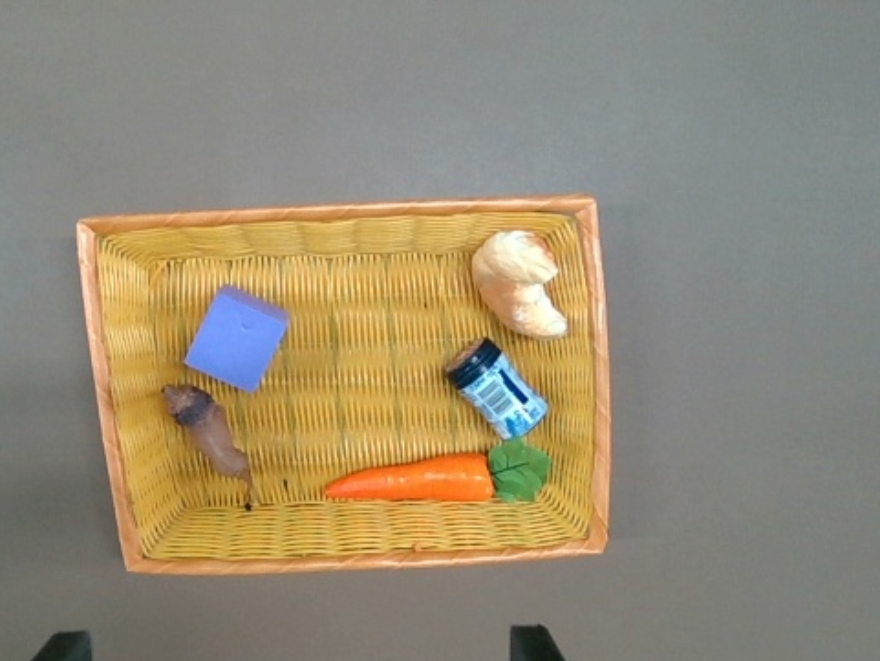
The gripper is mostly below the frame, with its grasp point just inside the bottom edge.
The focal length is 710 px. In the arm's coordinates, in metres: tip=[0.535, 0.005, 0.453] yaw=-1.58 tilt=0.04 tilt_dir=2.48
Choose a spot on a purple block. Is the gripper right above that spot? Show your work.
Purple block: at (240, 332)
Where the gripper would land: (346, 372)
Error right in the picture ≈ -0.079 m
Error up in the picture ≈ 0.040 m
Picture right, in the arm's axes = (cos(yaw), sin(yaw)) = (cos(-1.58), sin(-1.58)) = (-0.009, -1.000)
Picture up, in the arm's axes = (-sin(yaw), cos(yaw)) = (1.000, -0.009)
Move = error right × picture right + error up × picture up = -0.079 × (-0.009, -1.000) + 0.040 × (1.000, -0.009) = (0.041, 0.079) m
Goal = tip + move = (0.535, 0.005) + (0.041, 0.079) = (0.576, 0.084) m
Length of the move = √(0.041² + 0.079²) = 0.089 m
Lined up (within 0.02 m)? 0.089 ≥ 0.02, so no
